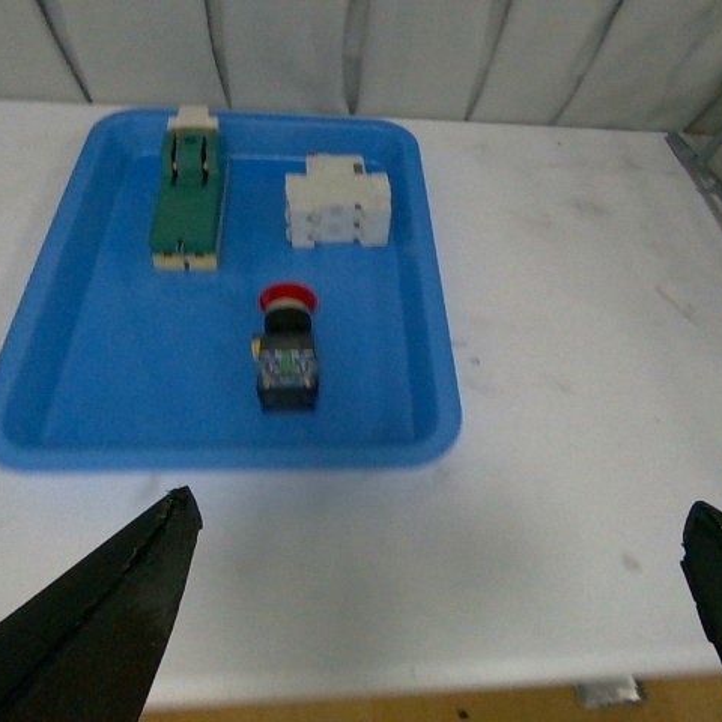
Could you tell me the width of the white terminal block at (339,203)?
About 0.07 m.
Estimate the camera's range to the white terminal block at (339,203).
Maybe 0.43 m.
